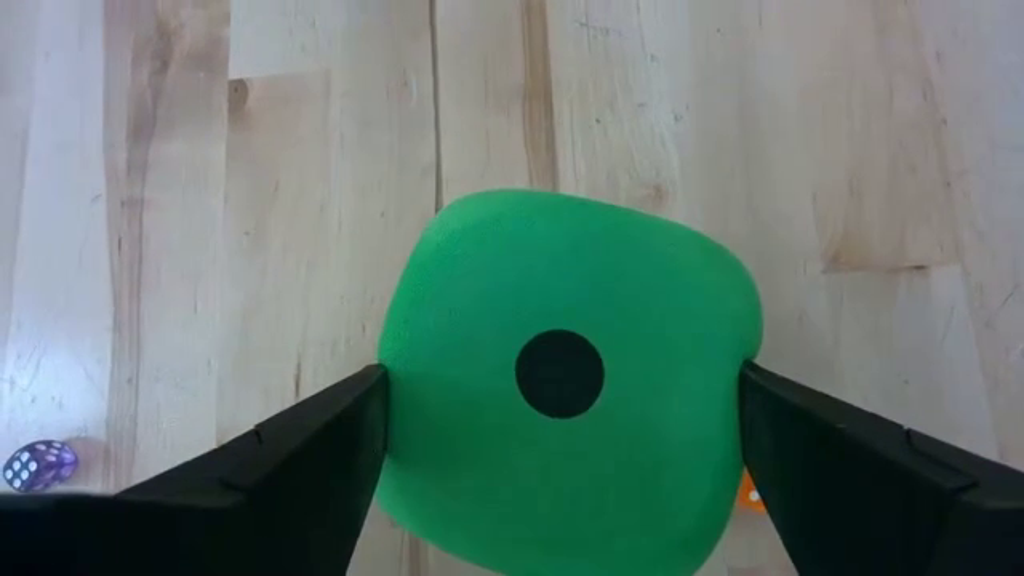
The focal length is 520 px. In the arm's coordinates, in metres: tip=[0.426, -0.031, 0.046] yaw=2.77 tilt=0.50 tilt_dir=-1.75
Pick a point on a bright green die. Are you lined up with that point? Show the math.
Bright green die: at (570, 338)
Where the gripper would land: (564, 382)
Error right in the picture: about 0.002 m
Error up in the picture: about 0.009 m
Picture right, in the arm's axes = (cos(yaw), sin(yaw)) = (cos(2.77), sin(2.77)) = (-0.932, 0.363)
Picture up, in the arm's axes = (-sin(yaw), cos(yaw)) = (-0.363, -0.932)
Move = error right * picture right + error up * picture up = 0.002 * (-0.932, 0.363) + 0.009 * (-0.363, -0.932) = (-0.005, -0.008) m
Goal = tip + move = (0.426, -0.031) + (-0.005, -0.008) = (0.421, -0.039) m
Distance to move = sqrt((-0.005)^2 + (-0.008)^2) = 0.009 m
Lined up (within 0.02 m)? 0.009 < 0.02, so yes
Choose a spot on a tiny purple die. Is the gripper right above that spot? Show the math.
Tiny purple die: at (40, 464)
Where the gripper would land: (564, 382)
Error right in the picture: about -0.183 m
Error up in the picture: about -0.031 m
Picture right, in the arm's axes = (cos(yaw), sin(yaw)) = (cos(2.77), sin(2.77)) = (-0.932, 0.363)
Picture up, in the arm's axes = (-sin(yaw), cos(yaw)) = (-0.363, -0.932)
Move = error right * picture right + error up * picture up = -0.183 * (-0.932, 0.363) + (-0.031) * (-0.363, -0.932) = (0.182, -0.038) m
Goal = tip + move = (0.426, -0.031) + (0.182, -0.038) = (0.608, -0.069) m
Distance to move = sqrt(0.182^2 + (-0.038)^2) = 0.186 m
Lined up (within 0.02 m)? 0.186 >= 0.02, so no
